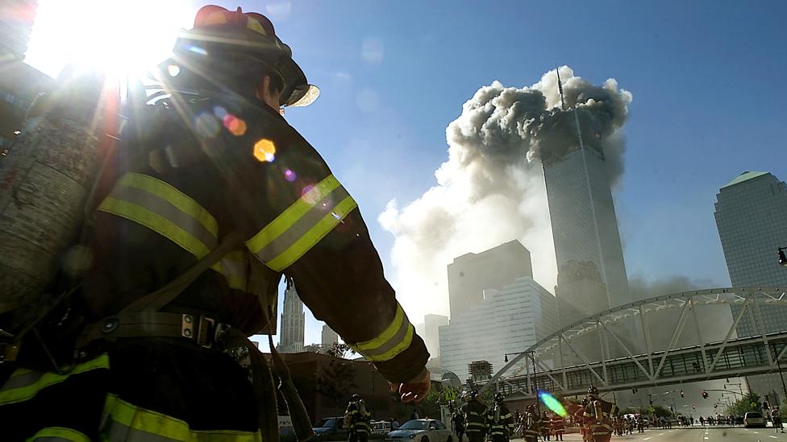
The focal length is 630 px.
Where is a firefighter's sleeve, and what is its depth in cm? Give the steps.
Pixel: (320, 245)
Edges: (245, 134), (412, 378)
Apparent size = sqrt((412 - 245)**2 + (378 - 134)**2) = 296 px
True size ~ 55.7 cm
Distance from the camera = focal length * true size / apparent size = 630 * 55.7 / 296 = 118.6 cm
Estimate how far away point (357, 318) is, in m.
1.22
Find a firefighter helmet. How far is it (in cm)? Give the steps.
Pixel: (241, 51)
Edges: (183, 30), (318, 90)
Apparent size = sqrt((318 - 183)**2 + (90 - 30)**2) = 148 px
True size ~ 33.6 cm
Distance from the camera = focal length * true size / apparent size = 630 * 33.6 / 148 = 143.0 cm
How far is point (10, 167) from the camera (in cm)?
108.8
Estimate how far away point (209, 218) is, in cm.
121.9
